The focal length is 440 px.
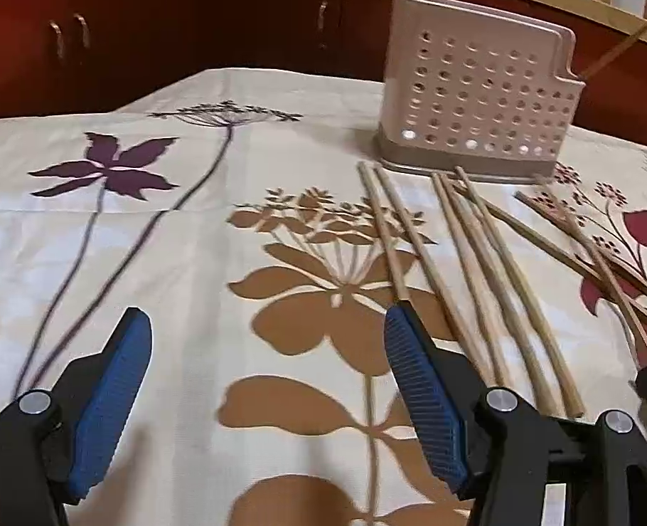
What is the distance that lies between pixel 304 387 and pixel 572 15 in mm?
761

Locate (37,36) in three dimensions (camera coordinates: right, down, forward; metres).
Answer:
(-0.455, -0.355, 0.518)

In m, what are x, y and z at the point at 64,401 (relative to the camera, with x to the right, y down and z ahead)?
(-0.050, 0.030, 0.073)

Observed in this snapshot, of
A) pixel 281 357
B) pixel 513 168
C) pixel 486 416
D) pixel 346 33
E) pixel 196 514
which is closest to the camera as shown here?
pixel 486 416

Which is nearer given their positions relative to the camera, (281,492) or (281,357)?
(281,492)

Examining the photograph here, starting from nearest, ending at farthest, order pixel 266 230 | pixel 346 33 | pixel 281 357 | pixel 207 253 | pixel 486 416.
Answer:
pixel 486 416
pixel 281 357
pixel 207 253
pixel 266 230
pixel 346 33

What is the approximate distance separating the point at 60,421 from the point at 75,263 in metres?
0.198

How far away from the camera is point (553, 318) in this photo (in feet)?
0.816

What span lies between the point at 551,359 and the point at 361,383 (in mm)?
114

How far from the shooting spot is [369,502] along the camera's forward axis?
6.24 inches

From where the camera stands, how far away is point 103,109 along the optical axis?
2.370 ft

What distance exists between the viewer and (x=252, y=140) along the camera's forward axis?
37.9 centimetres

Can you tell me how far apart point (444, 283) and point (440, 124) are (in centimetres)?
15.2

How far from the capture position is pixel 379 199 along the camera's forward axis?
333mm

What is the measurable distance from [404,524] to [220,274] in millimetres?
167

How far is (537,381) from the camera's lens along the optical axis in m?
0.208

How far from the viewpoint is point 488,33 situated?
28.5 centimetres

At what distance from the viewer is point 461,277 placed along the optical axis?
27.2cm

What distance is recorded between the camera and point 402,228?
30.5cm

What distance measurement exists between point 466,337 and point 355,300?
66 mm

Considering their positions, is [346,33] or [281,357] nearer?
[281,357]

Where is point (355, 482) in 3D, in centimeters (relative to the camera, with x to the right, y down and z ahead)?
(1.6, 9.1, 16.5)

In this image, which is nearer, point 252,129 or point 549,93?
point 549,93
